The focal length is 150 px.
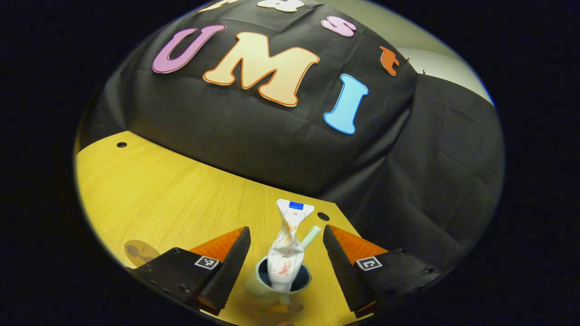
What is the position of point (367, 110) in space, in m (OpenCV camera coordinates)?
(0.356, -0.282, 0.556)

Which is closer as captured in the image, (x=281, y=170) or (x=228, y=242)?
(x=228, y=242)

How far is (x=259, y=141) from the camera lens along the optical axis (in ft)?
1.74

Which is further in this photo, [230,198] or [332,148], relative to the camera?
[332,148]

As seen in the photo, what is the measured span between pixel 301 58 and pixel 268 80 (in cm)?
17.1

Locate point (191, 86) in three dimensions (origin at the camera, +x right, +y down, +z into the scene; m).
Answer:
(-0.353, -0.318, 0.356)

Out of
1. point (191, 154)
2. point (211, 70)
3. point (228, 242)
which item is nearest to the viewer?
point (228, 242)

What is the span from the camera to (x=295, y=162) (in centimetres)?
61.3

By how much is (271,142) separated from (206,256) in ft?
1.64

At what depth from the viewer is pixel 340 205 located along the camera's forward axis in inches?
30.62

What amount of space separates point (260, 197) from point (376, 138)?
2.089 ft

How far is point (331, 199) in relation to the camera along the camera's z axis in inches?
30.28

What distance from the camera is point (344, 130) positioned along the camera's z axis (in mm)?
579

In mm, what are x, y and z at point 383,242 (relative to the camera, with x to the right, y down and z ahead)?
(536, 508, 581)

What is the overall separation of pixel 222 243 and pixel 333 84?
2.053 ft

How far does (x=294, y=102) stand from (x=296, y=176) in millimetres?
362

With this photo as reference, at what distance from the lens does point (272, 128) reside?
0.51 m

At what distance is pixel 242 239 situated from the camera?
11.1 centimetres

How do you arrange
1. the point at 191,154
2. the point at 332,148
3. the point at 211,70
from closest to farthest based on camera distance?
the point at 211,70, the point at 191,154, the point at 332,148

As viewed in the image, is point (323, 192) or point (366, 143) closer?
point (366, 143)

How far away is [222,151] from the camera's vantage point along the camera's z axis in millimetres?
521

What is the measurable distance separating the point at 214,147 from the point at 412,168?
3.108 ft

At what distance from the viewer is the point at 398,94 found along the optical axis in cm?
54.4
